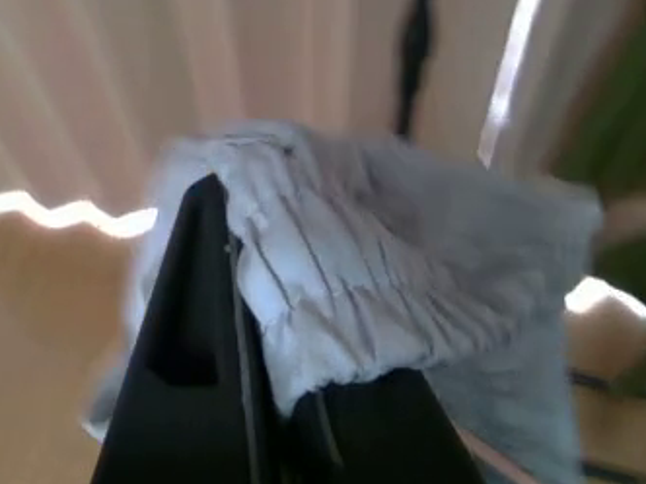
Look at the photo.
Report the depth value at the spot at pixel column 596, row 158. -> Approximately 87.9 centimeters
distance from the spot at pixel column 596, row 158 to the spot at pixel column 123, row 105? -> Approximately 73.9 centimeters
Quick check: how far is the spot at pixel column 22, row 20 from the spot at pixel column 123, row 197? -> Approximately 47.6 centimeters
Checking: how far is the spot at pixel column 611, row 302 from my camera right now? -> Approximately 130.6 centimeters
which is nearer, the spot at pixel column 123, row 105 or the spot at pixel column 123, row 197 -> The spot at pixel column 123, row 105
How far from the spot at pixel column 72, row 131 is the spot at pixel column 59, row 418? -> Approximately 57.4 centimeters
